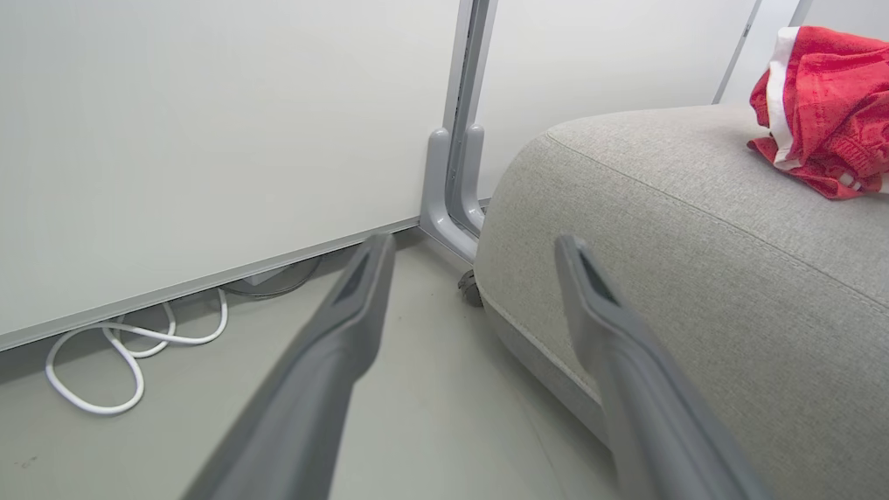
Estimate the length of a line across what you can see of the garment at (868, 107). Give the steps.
Actual size ≈ 13.7 cm
Endpoints: (861, 194), (875, 39)
Size in the image = sqrt((875 - 861)^2 + (194 - 39)^2) = 156 px
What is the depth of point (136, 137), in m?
0.417
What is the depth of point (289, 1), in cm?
45.5
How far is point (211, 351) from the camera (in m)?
0.534
